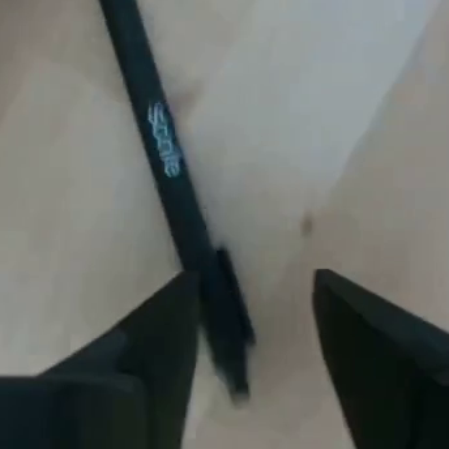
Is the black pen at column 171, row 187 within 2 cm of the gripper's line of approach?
Nope.
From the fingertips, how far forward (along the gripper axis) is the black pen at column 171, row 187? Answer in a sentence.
In the pointing direction, the distance still to close between the jaws and the black pen at column 171, row 187 is 15 mm.
